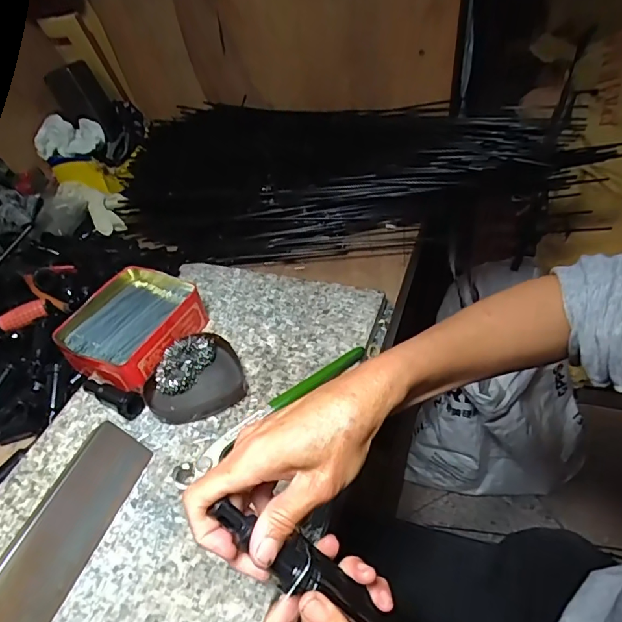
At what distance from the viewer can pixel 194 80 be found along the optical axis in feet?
2.457

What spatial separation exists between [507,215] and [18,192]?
3.659 ft

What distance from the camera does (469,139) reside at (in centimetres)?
62.3

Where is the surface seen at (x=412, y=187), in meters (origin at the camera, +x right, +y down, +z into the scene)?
(0.131, -0.160, 0.621)

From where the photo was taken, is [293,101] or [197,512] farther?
[293,101]

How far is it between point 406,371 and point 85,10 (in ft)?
2.464

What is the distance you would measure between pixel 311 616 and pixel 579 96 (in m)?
1.157

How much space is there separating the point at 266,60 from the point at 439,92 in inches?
10.13

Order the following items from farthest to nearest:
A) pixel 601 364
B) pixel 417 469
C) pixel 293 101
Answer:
pixel 417 469
pixel 293 101
pixel 601 364

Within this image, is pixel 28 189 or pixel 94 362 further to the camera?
pixel 28 189

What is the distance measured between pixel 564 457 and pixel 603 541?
184 mm

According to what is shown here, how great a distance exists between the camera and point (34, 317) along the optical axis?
0.508 meters

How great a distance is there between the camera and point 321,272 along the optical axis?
0.611 metres

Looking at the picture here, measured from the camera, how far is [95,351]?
1.554ft

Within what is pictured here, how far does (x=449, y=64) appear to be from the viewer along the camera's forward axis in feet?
1.993

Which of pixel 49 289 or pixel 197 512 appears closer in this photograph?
pixel 197 512

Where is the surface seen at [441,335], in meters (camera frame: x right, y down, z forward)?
(0.082, 0.015, 0.302)

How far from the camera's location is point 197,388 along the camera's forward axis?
46.2 centimetres

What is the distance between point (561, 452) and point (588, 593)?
2.535 feet

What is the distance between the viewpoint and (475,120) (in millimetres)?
643

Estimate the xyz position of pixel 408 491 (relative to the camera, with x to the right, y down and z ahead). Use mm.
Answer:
(226, 420, 1120)

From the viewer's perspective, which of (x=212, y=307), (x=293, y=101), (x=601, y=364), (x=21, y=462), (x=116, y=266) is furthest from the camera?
(x=293, y=101)

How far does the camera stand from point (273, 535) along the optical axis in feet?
0.842
